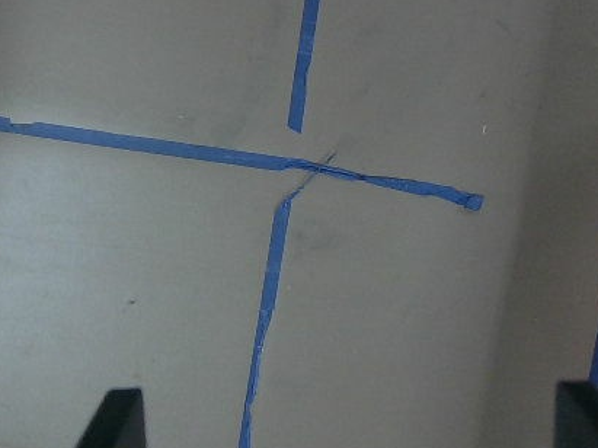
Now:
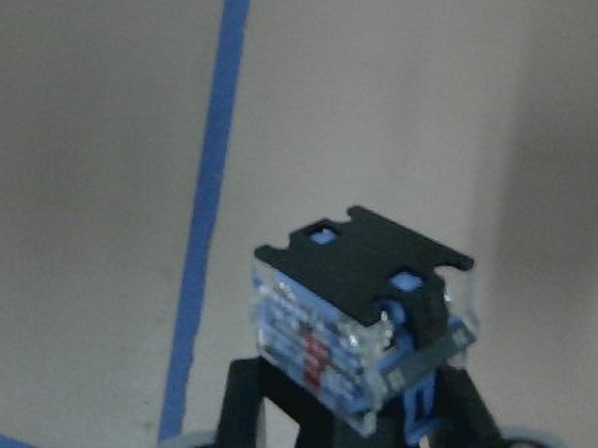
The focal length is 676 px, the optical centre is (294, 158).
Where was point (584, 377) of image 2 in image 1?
[157, 10]
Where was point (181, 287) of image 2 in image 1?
out of view
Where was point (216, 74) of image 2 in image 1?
out of view
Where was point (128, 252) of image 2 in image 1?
out of view
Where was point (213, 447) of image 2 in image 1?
on the gripper
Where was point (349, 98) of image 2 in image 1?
out of view
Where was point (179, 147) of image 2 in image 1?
out of view
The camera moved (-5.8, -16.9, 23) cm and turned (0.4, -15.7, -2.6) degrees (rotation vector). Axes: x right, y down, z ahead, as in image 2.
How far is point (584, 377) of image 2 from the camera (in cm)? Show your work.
Match in image 1: (157, 10)
Lens distortion: small
Without the rotation = (157, 10) rotated by (-0.4, 15.7, 2.6) degrees = (351, 16)
Parallax in y = 16 − 377 = -361 px
Pixels from centre = 16 − 158 = -142 px
Depth = (focal length × move down − pixels from centre × move ahead) ÷ parallax = (676 × (-16.9) − (-142) × 23) ÷ (-361) = (-11424.4 − (-3266)) ÷ (-361) = -8158.4 ÷ (-361) = 22.6 cm
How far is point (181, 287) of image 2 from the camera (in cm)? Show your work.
Match in image 1: out of view, so can't triangulate
Depth by eye ≈ 25.9 cm
